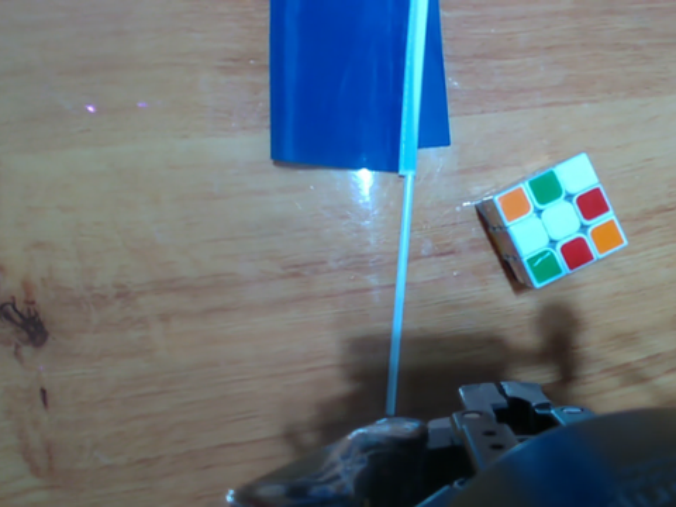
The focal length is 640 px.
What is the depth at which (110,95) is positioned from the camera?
395 mm

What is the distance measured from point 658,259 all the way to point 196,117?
297mm

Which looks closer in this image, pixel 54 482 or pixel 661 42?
pixel 661 42

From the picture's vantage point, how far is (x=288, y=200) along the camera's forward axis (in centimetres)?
39.3

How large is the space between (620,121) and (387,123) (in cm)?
14.4

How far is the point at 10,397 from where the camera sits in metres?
0.407

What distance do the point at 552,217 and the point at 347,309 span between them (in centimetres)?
13.6

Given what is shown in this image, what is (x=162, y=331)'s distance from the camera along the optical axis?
400mm

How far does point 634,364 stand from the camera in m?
0.387

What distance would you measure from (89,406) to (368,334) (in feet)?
0.576

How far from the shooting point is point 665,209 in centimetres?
38.3

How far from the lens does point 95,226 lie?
399 millimetres

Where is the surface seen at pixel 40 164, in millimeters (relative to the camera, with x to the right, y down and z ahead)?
(-177, -53, 399)

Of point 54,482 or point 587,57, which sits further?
point 54,482

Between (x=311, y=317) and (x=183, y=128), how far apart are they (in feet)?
0.452

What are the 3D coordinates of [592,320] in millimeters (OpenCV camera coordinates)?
(159, 42, 387)

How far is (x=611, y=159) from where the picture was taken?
0.383 metres

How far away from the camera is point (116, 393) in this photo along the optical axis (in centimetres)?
40.3

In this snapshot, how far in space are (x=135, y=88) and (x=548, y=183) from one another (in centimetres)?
24.8

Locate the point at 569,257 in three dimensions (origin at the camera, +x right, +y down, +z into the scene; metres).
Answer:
(0.123, 0.002, 0.331)
